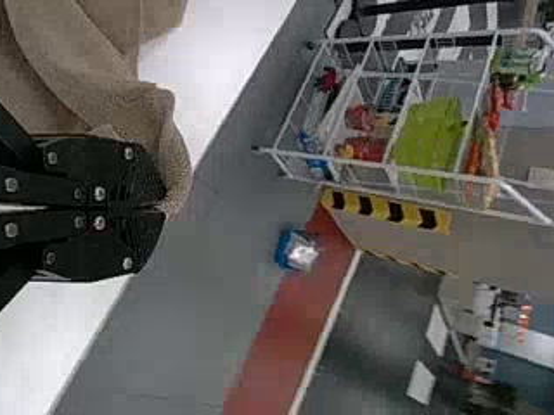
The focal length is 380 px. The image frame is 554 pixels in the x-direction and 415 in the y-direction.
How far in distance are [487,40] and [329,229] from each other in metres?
1.450

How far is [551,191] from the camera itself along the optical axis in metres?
1.792

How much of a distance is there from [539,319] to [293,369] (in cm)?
1167.6

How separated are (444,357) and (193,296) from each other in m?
7.424

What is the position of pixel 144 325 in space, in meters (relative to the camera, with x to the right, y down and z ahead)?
(-0.525, 0.471, 1.512)

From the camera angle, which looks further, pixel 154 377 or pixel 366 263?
pixel 366 263

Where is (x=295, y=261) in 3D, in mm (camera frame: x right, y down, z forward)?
(106, 311, 2151)

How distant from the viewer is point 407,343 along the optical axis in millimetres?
5055

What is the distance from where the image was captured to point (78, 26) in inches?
13.71

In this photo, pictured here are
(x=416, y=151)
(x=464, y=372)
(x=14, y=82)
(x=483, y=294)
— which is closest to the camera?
(x=14, y=82)

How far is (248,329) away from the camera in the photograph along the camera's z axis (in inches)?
81.35

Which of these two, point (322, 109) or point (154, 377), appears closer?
point (154, 377)

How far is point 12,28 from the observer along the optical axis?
32.0 cm

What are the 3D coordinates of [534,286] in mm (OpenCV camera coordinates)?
(1523, 466, 2152)

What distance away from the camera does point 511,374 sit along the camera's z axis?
11.323m

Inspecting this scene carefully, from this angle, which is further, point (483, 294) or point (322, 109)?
point (483, 294)

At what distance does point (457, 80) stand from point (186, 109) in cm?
191.2

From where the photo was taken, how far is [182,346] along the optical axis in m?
1.699

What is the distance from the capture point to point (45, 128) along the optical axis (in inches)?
14.26

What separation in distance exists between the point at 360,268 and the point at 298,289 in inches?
39.92

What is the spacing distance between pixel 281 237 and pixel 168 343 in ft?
2.725

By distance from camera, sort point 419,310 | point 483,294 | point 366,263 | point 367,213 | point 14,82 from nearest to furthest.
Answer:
point 14,82, point 367,213, point 366,263, point 419,310, point 483,294

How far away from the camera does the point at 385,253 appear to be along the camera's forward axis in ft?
9.131
